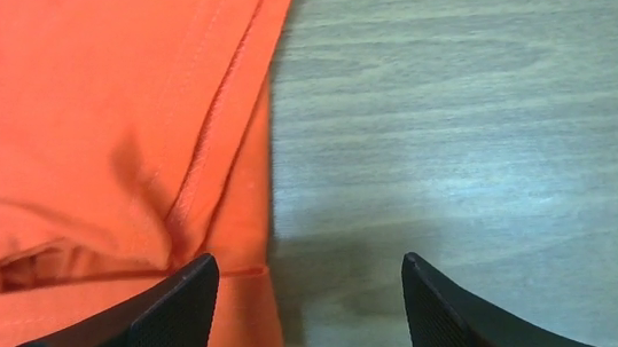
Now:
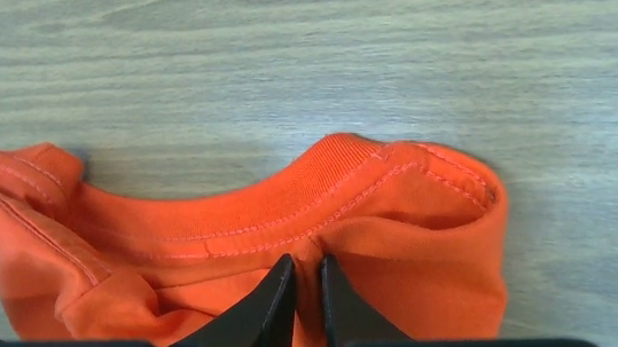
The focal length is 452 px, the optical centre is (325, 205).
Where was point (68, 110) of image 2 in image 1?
out of view
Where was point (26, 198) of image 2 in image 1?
out of view
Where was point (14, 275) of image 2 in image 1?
out of view
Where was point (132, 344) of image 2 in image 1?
on the gripper
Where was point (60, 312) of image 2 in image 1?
out of view
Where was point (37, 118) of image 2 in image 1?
out of view
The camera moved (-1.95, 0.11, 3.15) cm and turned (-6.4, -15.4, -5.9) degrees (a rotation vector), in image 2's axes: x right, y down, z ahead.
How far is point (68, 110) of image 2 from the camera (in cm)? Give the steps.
Match in image 1: out of view, so can't triangulate
Depth ≈ 21.9 cm
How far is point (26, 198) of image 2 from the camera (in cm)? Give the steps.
Match in image 1: out of view, so can't triangulate
Depth ≈ 18.4 cm
